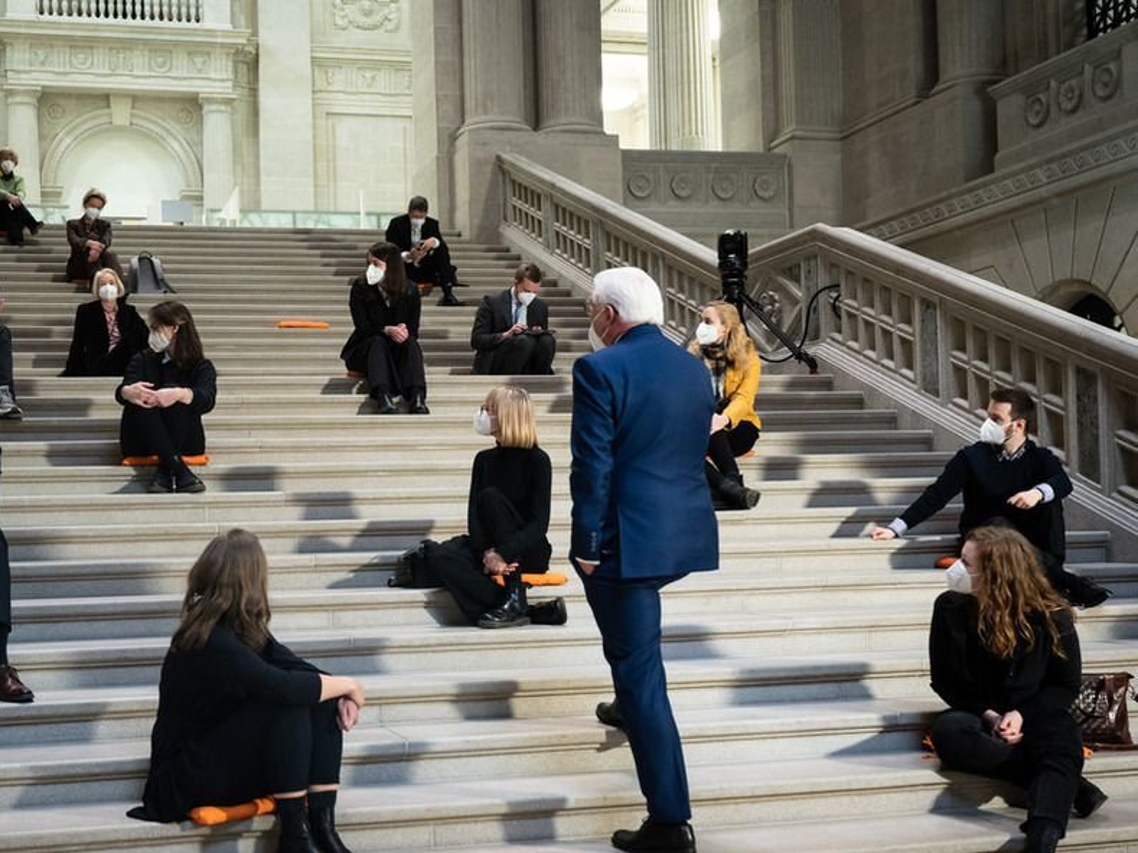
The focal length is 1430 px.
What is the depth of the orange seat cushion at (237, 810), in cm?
472.7
